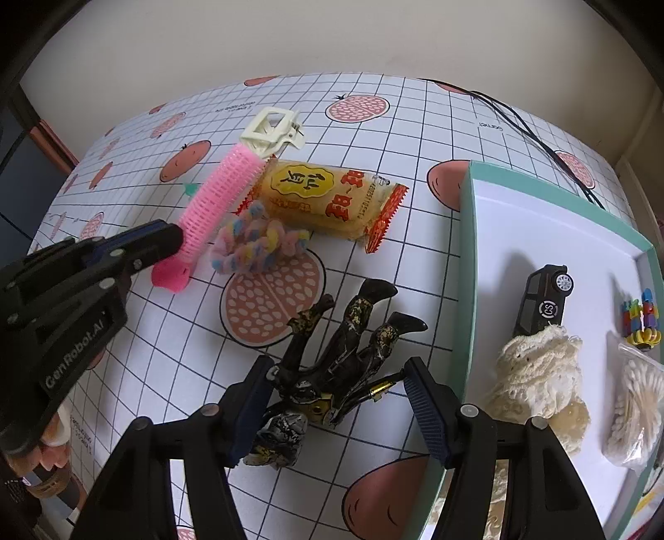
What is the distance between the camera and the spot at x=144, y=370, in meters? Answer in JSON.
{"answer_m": 0.131}
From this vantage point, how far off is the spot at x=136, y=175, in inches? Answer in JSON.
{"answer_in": 8.8}
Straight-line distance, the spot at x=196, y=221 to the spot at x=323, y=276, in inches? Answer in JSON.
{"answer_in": 3.2}
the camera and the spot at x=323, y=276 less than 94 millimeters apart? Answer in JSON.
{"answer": false}
